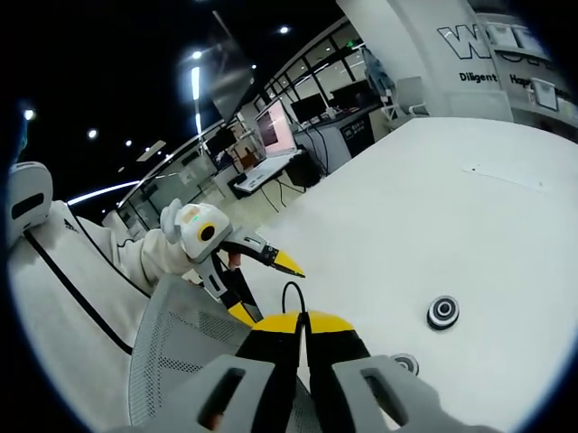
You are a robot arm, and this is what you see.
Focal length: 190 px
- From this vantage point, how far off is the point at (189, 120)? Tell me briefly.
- 12.3ft, roughly.
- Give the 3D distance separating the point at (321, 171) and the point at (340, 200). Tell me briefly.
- 7.1ft
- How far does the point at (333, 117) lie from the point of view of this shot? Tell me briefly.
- The depth is 7.0ft.
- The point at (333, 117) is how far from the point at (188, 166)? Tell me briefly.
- Approximately 14.9ft.
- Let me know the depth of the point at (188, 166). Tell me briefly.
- I'd say 15.7ft.
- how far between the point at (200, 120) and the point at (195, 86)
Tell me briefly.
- Roughly 7.4ft in a straight line.
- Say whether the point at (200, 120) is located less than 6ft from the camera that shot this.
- no
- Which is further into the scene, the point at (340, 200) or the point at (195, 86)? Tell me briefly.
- The point at (195, 86) lies farther out.
